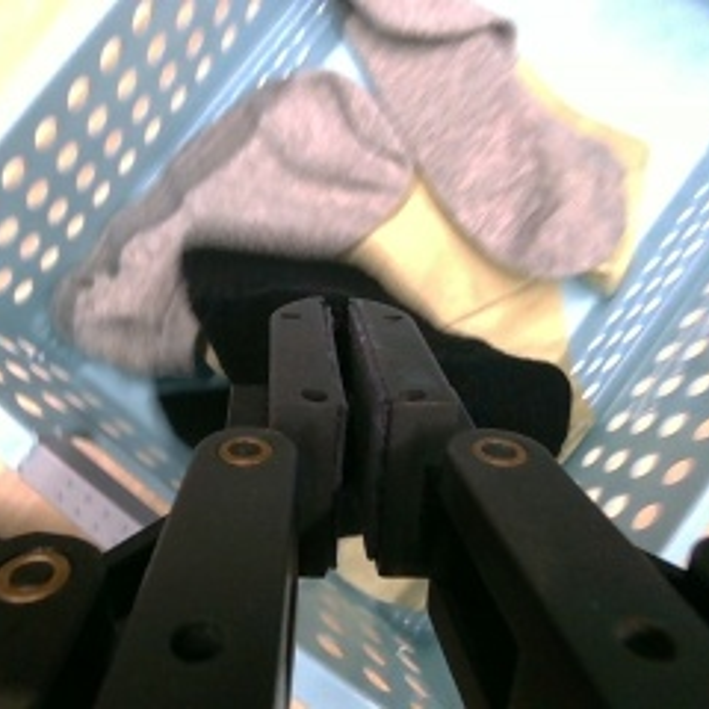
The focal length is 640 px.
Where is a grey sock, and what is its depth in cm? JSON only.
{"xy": [524, 181], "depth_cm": 23.0}
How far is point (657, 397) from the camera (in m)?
0.21
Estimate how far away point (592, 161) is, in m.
0.23
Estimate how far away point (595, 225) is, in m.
0.22
